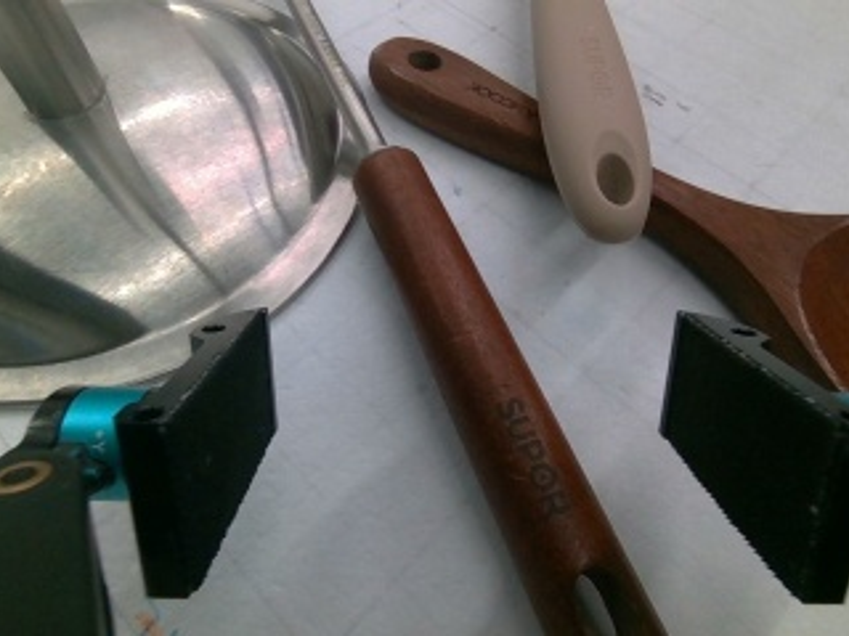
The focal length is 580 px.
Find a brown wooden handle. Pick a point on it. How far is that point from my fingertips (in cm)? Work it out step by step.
Where the fingertips would meet: at (463, 355), depth ≈ 11.4 cm
Brown wooden handle: at (555, 528), depth ≈ 9.7 cm
Forward = object depth − fingertip depth = 9.7 − 11.4 = -1.7 cm
Right of the fingertips ≈ 1.4 cm
Down from the fingertips ≈ 2.8 cm
Straight-line distance = √(forward² + right² + down²) = √((-1.7)² + 1.4² + 2.8²) = 3.6 cm
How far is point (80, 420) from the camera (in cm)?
6.9
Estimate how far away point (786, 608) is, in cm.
10.8
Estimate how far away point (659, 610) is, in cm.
10.7
